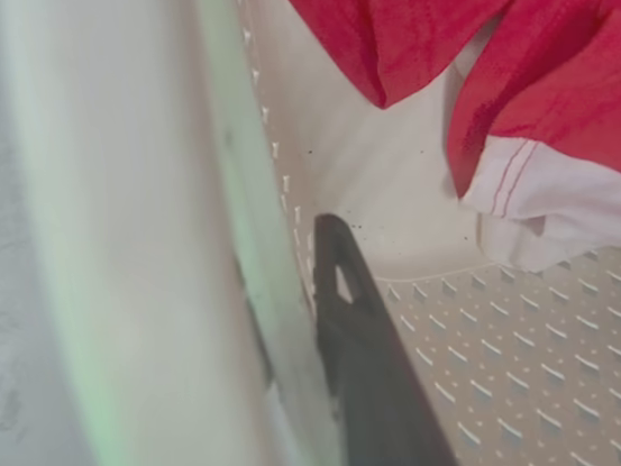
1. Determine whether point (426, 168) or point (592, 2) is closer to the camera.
Point (592, 2) is nearer.
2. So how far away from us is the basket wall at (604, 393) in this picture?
Roughly 18.2 centimetres from the viewpoint.
